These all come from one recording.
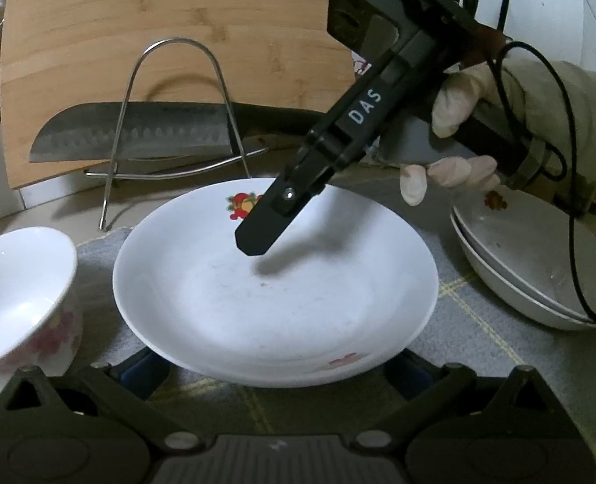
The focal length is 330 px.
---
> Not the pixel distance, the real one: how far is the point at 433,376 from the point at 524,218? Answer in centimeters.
Approximately 25.7 cm.
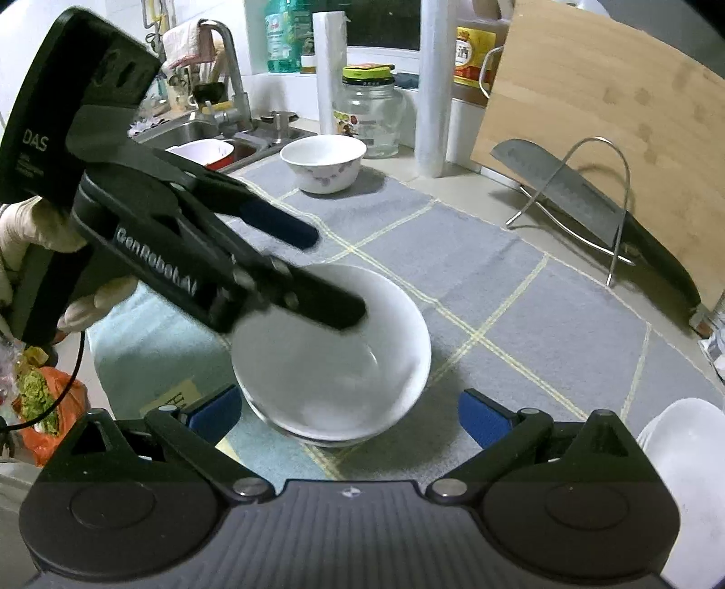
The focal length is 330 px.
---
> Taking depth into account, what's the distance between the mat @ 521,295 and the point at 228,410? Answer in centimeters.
Approximately 27.6 cm.
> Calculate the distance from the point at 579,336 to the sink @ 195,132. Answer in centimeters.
Approximately 109.3 cm.
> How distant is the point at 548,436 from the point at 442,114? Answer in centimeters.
Approximately 43.0 cm.
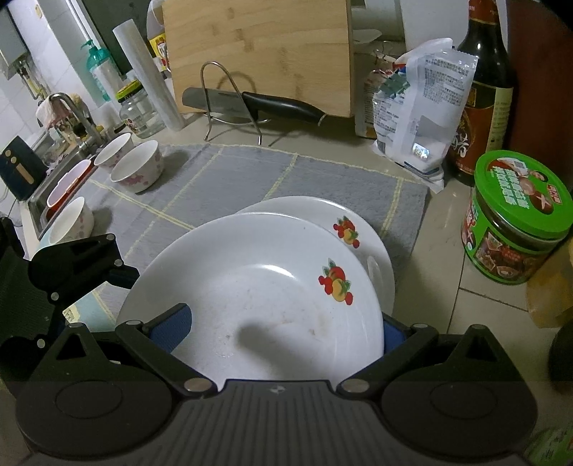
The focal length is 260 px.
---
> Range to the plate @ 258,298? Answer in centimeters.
Approximately 16.3 cm.
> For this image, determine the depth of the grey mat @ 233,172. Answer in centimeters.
Approximately 36.9 cm.
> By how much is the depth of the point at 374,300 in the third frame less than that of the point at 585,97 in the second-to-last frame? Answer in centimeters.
12.9 cm.
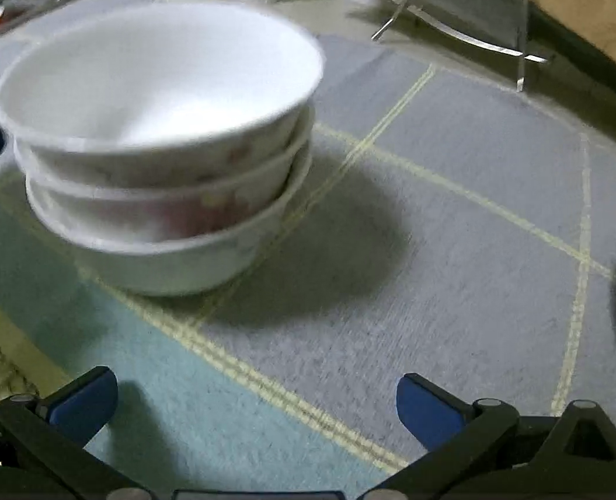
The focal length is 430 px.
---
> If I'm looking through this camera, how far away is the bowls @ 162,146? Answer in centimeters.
Approximately 9.4 cm.
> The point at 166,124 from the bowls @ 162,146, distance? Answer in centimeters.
Approximately 9.0 cm.
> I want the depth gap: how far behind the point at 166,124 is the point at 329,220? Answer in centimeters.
Approximately 3.4 cm.
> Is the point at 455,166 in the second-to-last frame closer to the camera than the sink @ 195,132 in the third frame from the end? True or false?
True.
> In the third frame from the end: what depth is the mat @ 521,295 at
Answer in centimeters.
Approximately 28.9 cm.
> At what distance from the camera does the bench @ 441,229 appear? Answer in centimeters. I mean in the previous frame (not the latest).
Approximately 22.6 cm.
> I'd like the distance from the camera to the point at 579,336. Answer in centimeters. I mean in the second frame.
Approximately 25.4 cm.
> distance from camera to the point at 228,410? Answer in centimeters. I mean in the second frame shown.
Approximately 11.2 cm.
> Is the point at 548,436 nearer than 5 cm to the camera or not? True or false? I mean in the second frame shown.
False.
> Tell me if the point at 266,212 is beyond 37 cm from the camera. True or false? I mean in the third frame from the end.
False.
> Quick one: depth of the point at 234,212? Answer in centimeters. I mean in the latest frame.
Approximately 12.3 cm.
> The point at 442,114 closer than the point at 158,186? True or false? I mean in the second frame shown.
False.
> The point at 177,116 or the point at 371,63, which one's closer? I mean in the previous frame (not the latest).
The point at 371,63.
